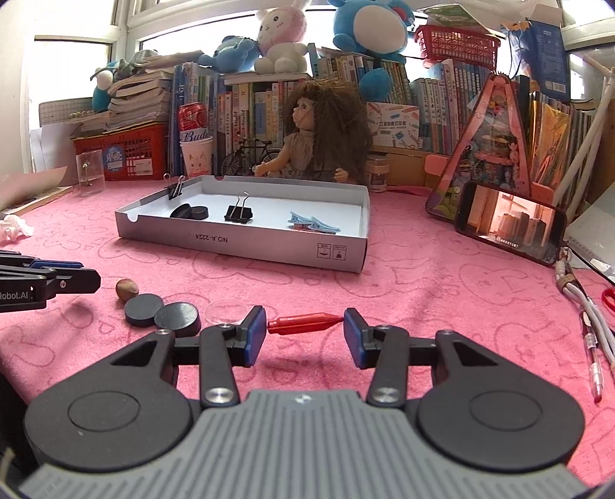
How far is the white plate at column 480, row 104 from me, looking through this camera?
This photo doesn't show any white plate.
